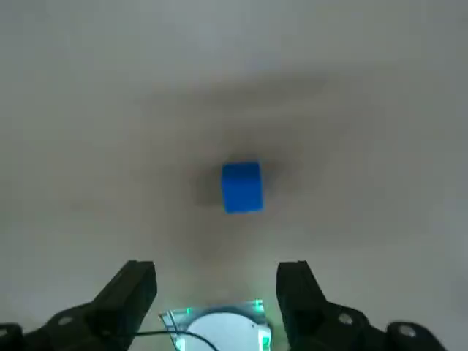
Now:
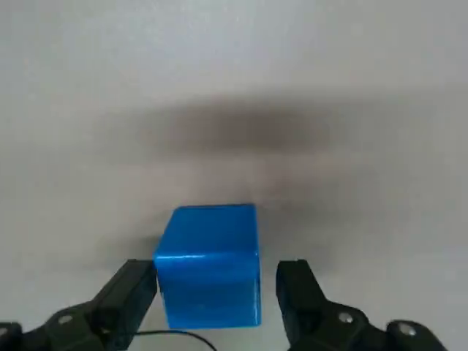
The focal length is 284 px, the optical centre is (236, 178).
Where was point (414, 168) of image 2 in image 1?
[329, 144]
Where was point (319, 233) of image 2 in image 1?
[289, 175]
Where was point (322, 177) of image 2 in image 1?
[289, 149]
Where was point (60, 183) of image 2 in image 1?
[171, 157]
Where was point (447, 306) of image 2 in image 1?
[352, 210]
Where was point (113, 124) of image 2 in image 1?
[197, 130]
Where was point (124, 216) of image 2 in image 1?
[199, 171]
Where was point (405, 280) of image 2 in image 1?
[331, 197]
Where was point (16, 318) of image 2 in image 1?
[141, 225]
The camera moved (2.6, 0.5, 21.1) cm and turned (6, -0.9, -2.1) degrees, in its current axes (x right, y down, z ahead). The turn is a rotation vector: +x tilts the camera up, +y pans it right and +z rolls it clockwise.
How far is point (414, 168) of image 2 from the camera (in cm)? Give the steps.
Match in image 1: (329, 144)
Lens distortion: small
Corrected for the turn = (329, 144) rotated by (-6, 0.9, 2.1) degrees = (334, 177)
Parallax in x = 334 - 414 = -80 px
Pixels from centre = 334 - 236 = 98 px
Depth = (focal length × move right - pixels from centre × move ahead) / parallax = (284 × 2.6 - 98 × 21.1) / (-80) = (738.4 - 2067.8) / (-80) = -1329.4 / (-80) = 16.6 cm
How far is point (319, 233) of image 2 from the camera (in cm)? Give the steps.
Match in image 1: (289, 175)
Lens distortion: small
Corrected for the turn = (289, 175) rotated by (-6, 0.9, 2.1) degrees = (293, 207)
Parallax in x = 293 - 319 = -26 px
Pixels from centre = 293 - 236 = 57 px
Depth = (focal length × move right - pixels from centre × move ahead) / parallax = (284 × 2.6 - 57 × 21.1) / (-26) = (738.4 - 1202.7) / (-26) = -464.3 / (-26) = 17.9 cm
